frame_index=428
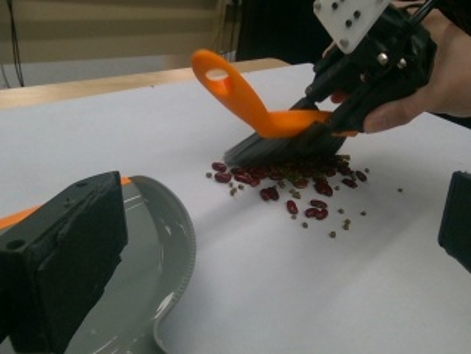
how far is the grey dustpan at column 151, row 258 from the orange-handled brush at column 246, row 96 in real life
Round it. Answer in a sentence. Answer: The straight-line distance between the orange-handled brush at column 246, row 96 and the grey dustpan at column 151, row 258 is 5 in.
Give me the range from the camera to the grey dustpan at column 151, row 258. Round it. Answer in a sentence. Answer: Along the camera's viewing axis, the grey dustpan at column 151, row 258 is 9 in out.
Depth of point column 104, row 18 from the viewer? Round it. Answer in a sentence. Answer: The camera's distance to point column 104, row 18 comes out to 57 in.
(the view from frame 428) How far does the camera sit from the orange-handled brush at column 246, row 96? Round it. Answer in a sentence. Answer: Along the camera's viewing axis, the orange-handled brush at column 246, row 96 is 9 in out.
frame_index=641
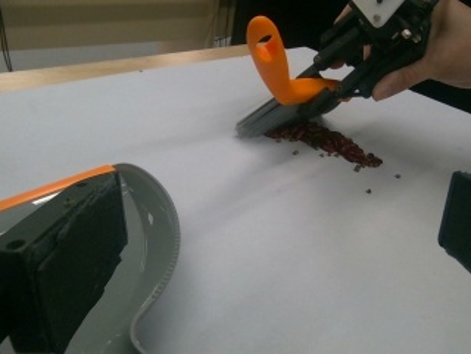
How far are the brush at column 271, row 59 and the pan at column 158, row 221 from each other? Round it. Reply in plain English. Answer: Straight-line distance, the brush at column 271, row 59 to the pan at column 158, row 221: 6 in.
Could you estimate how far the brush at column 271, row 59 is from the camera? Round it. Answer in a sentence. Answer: From the look of it, the brush at column 271, row 59 is 10 in from the camera.
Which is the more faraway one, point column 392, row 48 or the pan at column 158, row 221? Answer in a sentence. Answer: Of the two, point column 392, row 48 and the pan at column 158, row 221, the farther is point column 392, row 48.
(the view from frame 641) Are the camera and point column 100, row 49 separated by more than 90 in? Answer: nope
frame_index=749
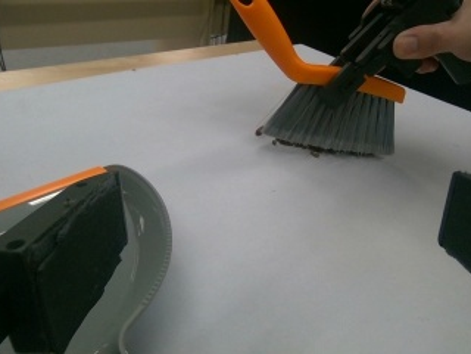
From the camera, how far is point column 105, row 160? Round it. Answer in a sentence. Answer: Measured from the camera, point column 105, row 160 is 11 in away.
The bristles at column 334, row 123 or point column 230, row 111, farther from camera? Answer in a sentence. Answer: Of the bristles at column 334, row 123 and point column 230, row 111, the camera is farther from point column 230, row 111.
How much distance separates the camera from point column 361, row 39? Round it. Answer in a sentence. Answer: The depth of point column 361, row 39 is 11 in.
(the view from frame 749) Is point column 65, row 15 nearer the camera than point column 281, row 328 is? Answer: nope
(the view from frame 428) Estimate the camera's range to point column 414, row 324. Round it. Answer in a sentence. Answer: The depth of point column 414, row 324 is 8 in.
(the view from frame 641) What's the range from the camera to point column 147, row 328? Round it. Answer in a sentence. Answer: From the lens, point column 147, row 328 is about 7 in away.
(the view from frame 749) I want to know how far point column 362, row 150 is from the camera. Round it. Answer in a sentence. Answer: The depth at point column 362, row 150 is 13 in.
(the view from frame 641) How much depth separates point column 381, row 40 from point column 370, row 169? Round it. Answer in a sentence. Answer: Subtracting the depth of point column 381, row 40 from that of point column 370, row 169 gives 3 in.
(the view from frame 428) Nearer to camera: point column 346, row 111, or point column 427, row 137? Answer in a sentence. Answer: In the comparison between point column 346, row 111 and point column 427, row 137, the closer to the camera is point column 346, row 111.
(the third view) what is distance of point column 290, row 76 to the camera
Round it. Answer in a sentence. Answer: From the look of it, point column 290, row 76 is 11 in from the camera.
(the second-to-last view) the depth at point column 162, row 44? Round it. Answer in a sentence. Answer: Point column 162, row 44 appears at a camera distance of 66 in.
